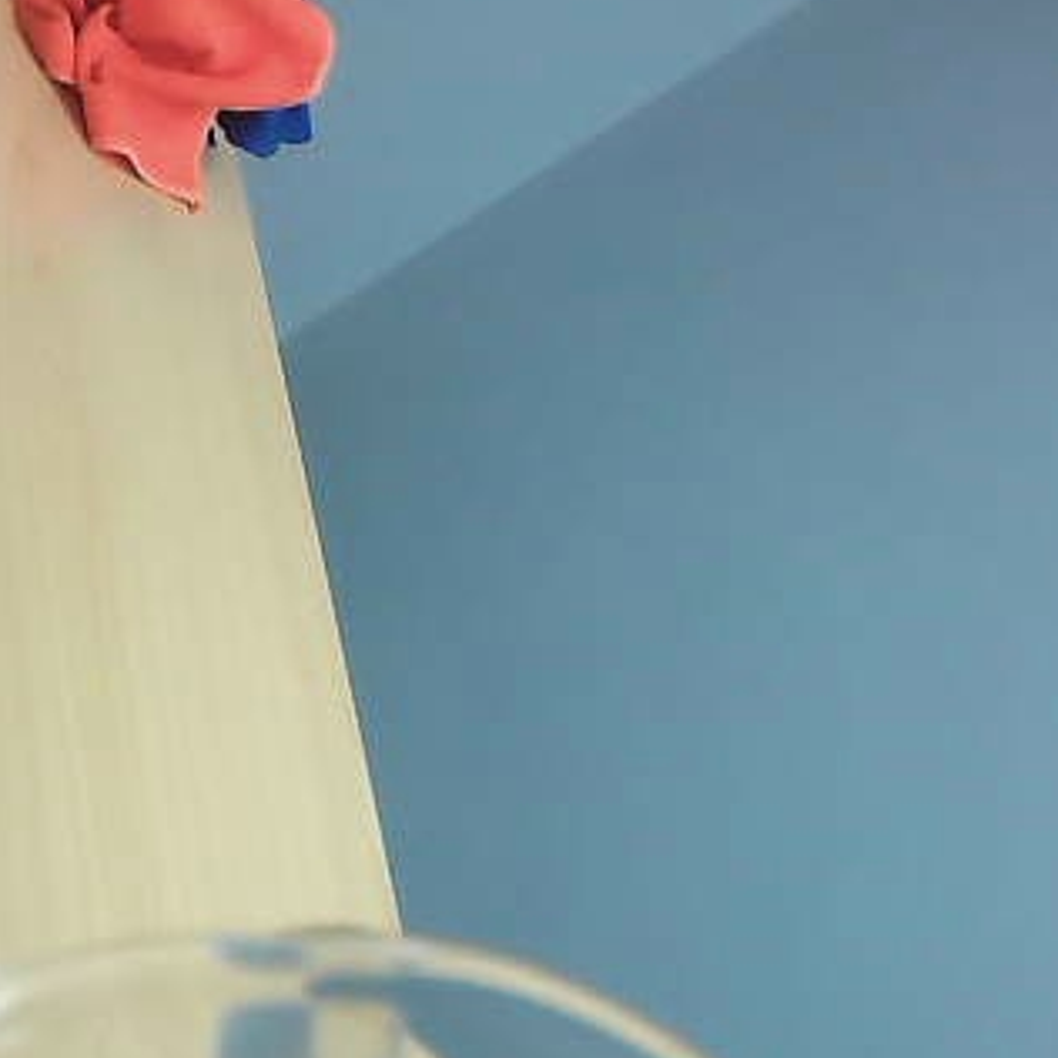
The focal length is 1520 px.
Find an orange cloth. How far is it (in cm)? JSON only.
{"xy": [169, 38], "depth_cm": 76.9}
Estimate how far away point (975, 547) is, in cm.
177.6
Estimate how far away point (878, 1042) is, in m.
1.64
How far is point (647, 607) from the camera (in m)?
2.00
